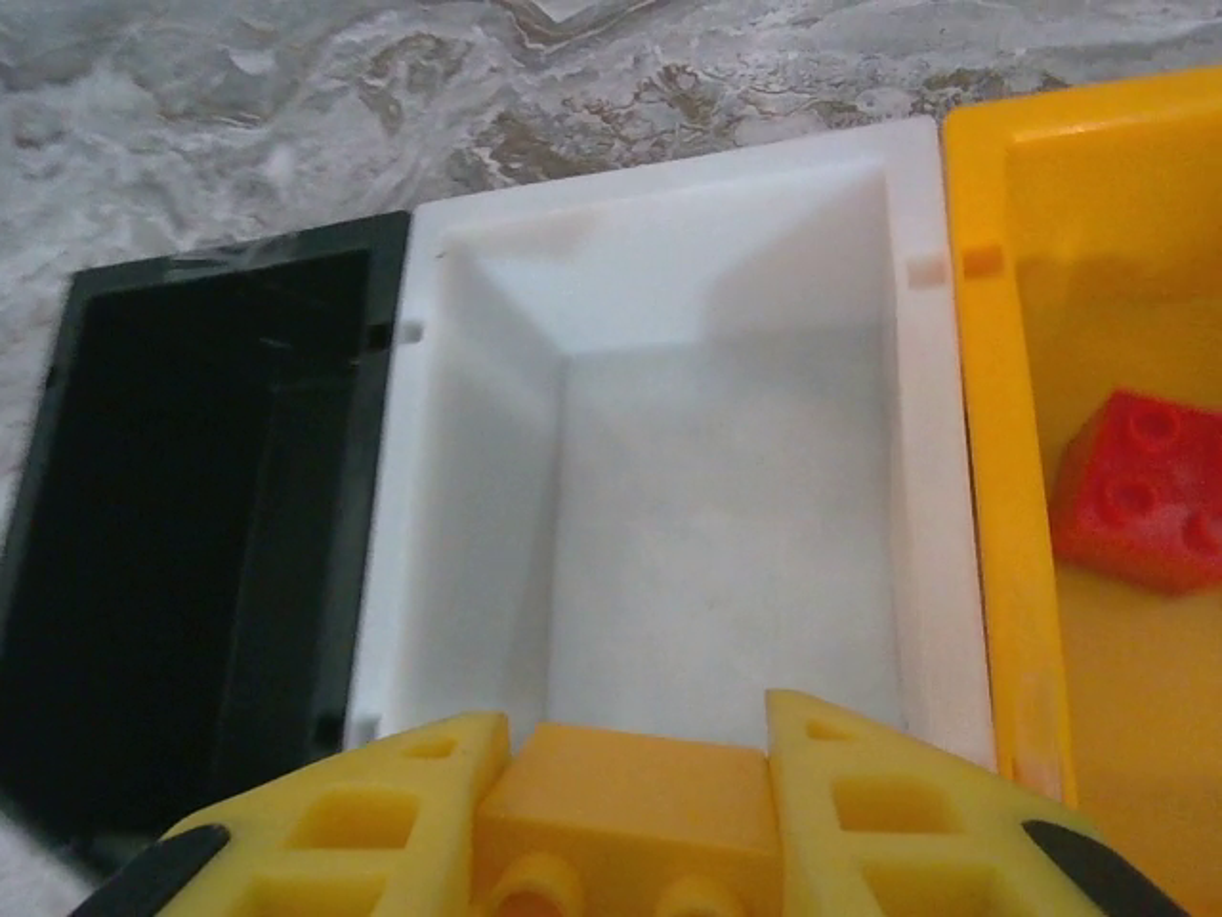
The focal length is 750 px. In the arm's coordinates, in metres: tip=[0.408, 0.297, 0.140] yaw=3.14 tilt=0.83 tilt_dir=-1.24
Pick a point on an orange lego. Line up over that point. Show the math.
Orange lego: pixel (600, 822)
Spot straight below the gripper: (622, 741)
Offset right in the picture ≈ 0.007 m, after correcting for the viewing angle (in raw pixels, the point is left of the landing spot)
Offset up in the picture ≈ -0.006 m
Picture right, in the arm's axes = (cos(yaw), sin(yaw)) = (cos(3.14), sin(3.14)) = (-1.000, 0.002)
Picture up, in the arm's axes = (-sin(yaw), cos(yaw)) = (-0.002, -1.000)
Move = offset right × picture right + offset up × picture up = 0.007 × (-1.000, 0.002) + (-0.006) × (-0.002, -1.000) = (-0.007, 0.006) m
Target = tip + move = (0.408, 0.297) + (-0.007, 0.006) = (0.401, 0.303) m
Distance to move = √((-0.007)² + 0.006²) = 0.009 m
Lined up already (within 0.02 m)? 0.009 < 0.02, so yes
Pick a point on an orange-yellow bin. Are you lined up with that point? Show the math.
Orange-yellow bin: pixel (1083, 190)
Spot straight below the gripper: (622, 741)
Offset right in the picture ≈ 0.082 m
Offset up in the picture ≈ 0.101 m
Picture right, in the arm's axes = (cos(yaw), sin(yaw)) = (cos(3.14), sin(3.14)) = (-1.000, 0.002)
Picture up, in the arm's axes = (-sin(yaw), cos(yaw)) = (-0.002, -1.000)
Move = offset right × picture right + offset up × picture up = 0.082 × (-1.000, 0.002) + 0.101 × (-0.002, -1.000) = (-0.082, -0.101) m
Target = tip + move = (0.408, 0.297) + (-0.082, -0.101) = (0.326, 0.196) m
Distance to move = √((-0.082)² + (-0.101)²) = 0.130 m
Lined up (within 0.02 m)? 0.130 ≥ 0.02, so no
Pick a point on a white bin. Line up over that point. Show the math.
White bin: pixel (676, 491)
Spot straight below the gripper: (622, 741)
Offset right in the picture ≈ -0.022 m, after correcting for the viewing angle (in raw pixels, the point is right of the landing spot)
Offset up in the picture ≈ 0.066 m
Picture right, in the arm's axes = (cos(yaw), sin(yaw)) = (cos(3.14), sin(3.14)) = (-1.000, 0.002)
Picture up, in the arm's axes = (-sin(yaw), cos(yaw)) = (-0.002, -1.000)
Move = offset right × picture right + offset up × picture up = -0.022 × (-1.000, 0.002) + 0.066 × (-0.002, -1.000) = (0.022, -0.066) m
Target = tip + move = (0.408, 0.297) + (0.022, -0.066) = (0.430, 0.231) m
Distance to move = √(0.022² + (-0.066)²) = 0.070 m
Lined up already (within 0.02 m)? 0.070 ≥ 0.02, so no
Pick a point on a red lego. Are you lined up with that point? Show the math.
Red lego: pixel (1135, 514)
Spot straight below the gripper: (622, 741)
Offset right in the picture ≈ 0.083 m
Offset up in the picture ≈ 0.039 m
Picture right, in the arm's axes = (cos(yaw), sin(yaw)) = (cos(3.14), sin(3.14)) = (-1.000, 0.002)
Picture up, in the arm's axes = (-sin(yaw), cos(yaw)) = (-0.002, -1.000)
Move = offset right × picture right + offset up × picture up = 0.083 × (-1.000, 0.002) + 0.039 × (-0.002, -1.000) = (-0.083, -0.039) m
Target = tip + move = (0.408, 0.297) + (-0.083, -0.039) = (0.325, 0.258) m
Distance to move = √((-0.083)² + (-0.039)²) = 0.092 m
Lined up (within 0.02 m)? 0.092 ≥ 0.02, so no
